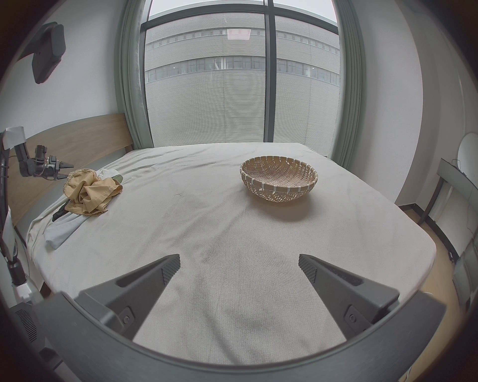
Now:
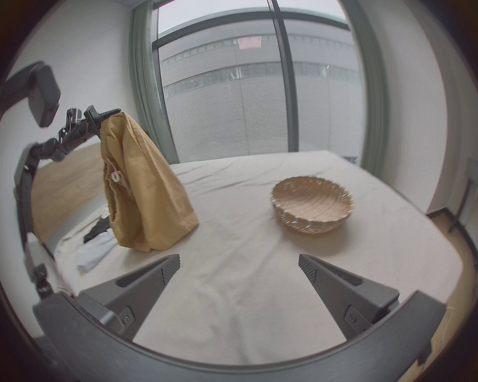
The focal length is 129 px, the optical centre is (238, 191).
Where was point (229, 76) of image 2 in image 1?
[213, 67]
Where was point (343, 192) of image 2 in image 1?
[309, 169]
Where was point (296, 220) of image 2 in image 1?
[263, 187]
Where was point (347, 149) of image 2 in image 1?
[320, 145]
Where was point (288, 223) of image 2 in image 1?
[255, 192]
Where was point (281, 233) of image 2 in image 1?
[249, 202]
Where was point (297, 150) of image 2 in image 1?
[272, 141]
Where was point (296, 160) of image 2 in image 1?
[269, 148]
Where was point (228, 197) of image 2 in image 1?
[201, 174]
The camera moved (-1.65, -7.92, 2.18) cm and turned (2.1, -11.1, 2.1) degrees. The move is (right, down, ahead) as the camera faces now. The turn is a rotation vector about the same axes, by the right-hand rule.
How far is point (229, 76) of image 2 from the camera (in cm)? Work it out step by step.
Same point in image 1: (213, 67)
Lens distortion: too large to triangulate
Estimated depth ~ 109.1 cm
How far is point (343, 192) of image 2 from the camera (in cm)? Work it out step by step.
Same point in image 1: (309, 169)
Lens distortion: too large to triangulate
Estimated depth ~ 37.4 cm
